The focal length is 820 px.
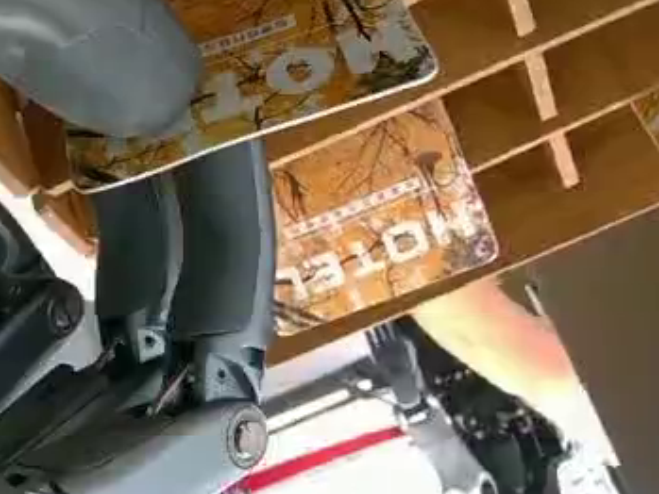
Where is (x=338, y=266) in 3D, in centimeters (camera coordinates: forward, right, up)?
(19.2, 0.1, -0.5)

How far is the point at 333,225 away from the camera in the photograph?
0.627 feet

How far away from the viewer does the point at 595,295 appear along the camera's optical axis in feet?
1.005

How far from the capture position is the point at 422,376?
200.4cm

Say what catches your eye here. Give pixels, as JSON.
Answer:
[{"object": "orange-patterned hotel card", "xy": [261, 36]}]

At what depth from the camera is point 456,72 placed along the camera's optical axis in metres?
0.166

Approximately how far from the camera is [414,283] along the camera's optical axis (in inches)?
7.55

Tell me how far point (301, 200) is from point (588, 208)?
69 mm

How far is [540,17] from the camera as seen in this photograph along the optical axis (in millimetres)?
166

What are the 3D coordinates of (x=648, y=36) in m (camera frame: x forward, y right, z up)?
(0.184, 0.065, 0.044)

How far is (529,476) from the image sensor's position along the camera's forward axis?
194.7 cm

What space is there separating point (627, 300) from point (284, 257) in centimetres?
15.6

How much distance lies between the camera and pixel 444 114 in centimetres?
18.7
